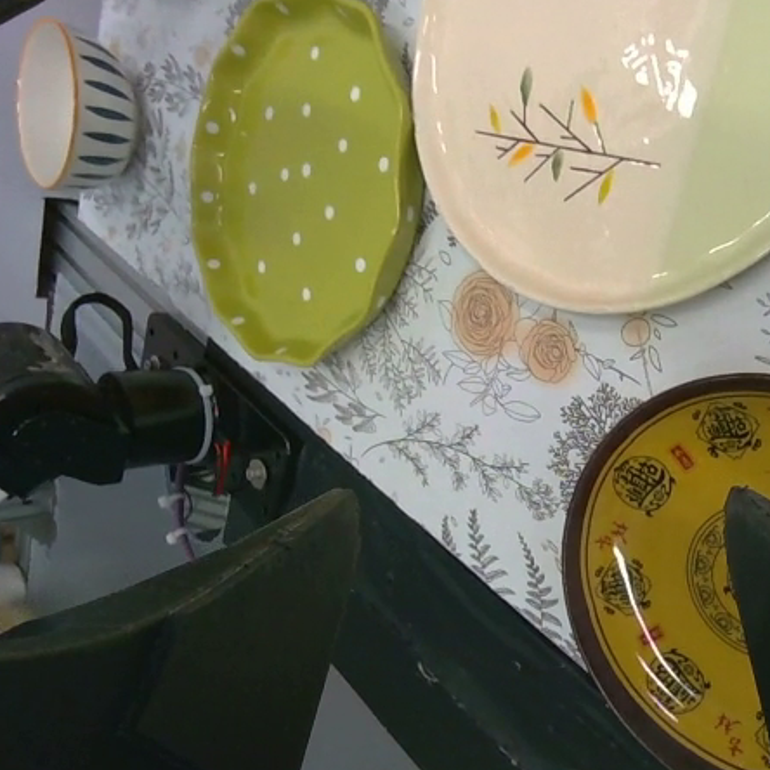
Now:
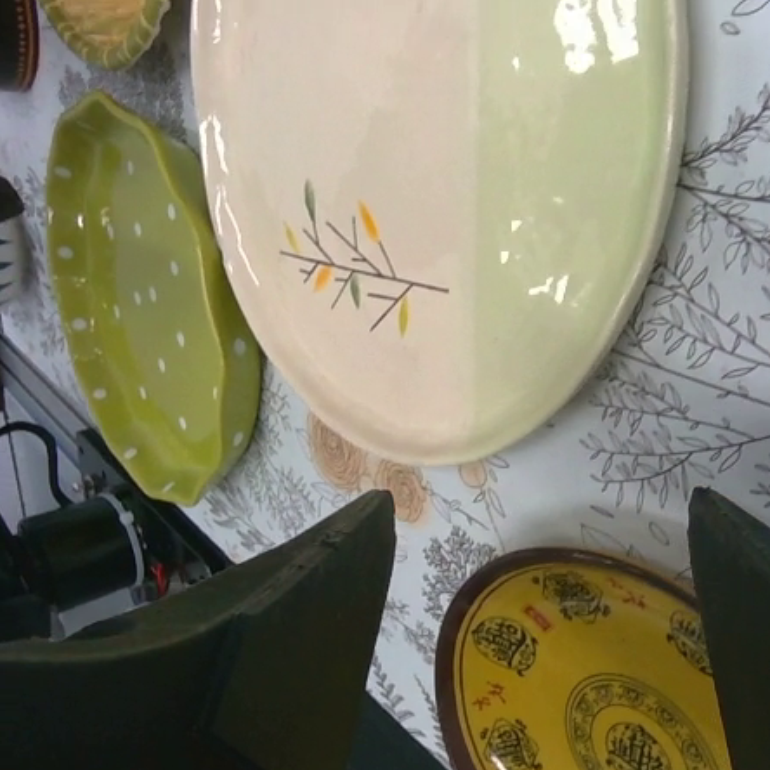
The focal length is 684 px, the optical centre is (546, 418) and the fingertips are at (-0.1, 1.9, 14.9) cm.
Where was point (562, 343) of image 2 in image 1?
[766, 214]
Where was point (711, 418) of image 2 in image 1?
out of view
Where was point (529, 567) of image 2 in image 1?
[694, 400]
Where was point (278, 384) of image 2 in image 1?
[429, 257]
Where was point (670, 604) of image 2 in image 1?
out of view
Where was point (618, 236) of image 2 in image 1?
out of view
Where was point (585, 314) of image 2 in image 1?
out of view
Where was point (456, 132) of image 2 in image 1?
[702, 34]
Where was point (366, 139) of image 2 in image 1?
[604, 35]
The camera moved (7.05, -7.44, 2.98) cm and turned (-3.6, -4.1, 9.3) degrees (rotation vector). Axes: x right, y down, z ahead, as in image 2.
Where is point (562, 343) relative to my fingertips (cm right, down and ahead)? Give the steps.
Same point in image 1: (766, 214)
Lens distortion: small
With the camera's turn undone = (766, 214) rotated by (3.6, 4.1, -9.3) degrees = (785, 122)
Parallax in x = 785 - 562 = 223 px
Pixels from centre = 785 - 546 = 239 px
Depth = (focal length × move right - pixels from centre × move ahead) / parallax = (684 × 7.05 - 239 × 2.98) / 223 = (4822.2 - 712.22) / 223 = 4109.98 / 223 = 18.4 cm
Right of the camera = (x - centre x) × depth / focal length = (562 - 546) × 18.4 / 684 = 0.4 cm
Down from the camera = (y - centre y) × depth / focal length = (343 - 418) × 18.4 / 684 = -2.0 cm
From the fingertips = (right, down, depth) - fingertips = (0.4, -2.0, 18.4) - (-0.1, 1.9, 14.9) = (0.5, -3.9, 3.5) cm
Is that point where the fingertips would close? no
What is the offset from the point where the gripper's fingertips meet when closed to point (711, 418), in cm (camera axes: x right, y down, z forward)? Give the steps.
Same point in image 1: out of view, so can't triangulate
Depth by eye ≈ 16.8 cm
Right of the camera = (x - centre x) × depth / focal length = (711 - 546) × 16.8 / 684 = 4.1 cm
Down from the camera = (y - centre y) × depth / focal length = (418 - 418) × 16.8 / 684 = 0.0 cm
From the fingertips = (right, down, depth) - fingertips = (4.1, 0.0, 16.8) - (-0.1, 1.9, 14.9) = (4.2, -1.9, 1.9) cm
Is that point where the fingertips would close? no
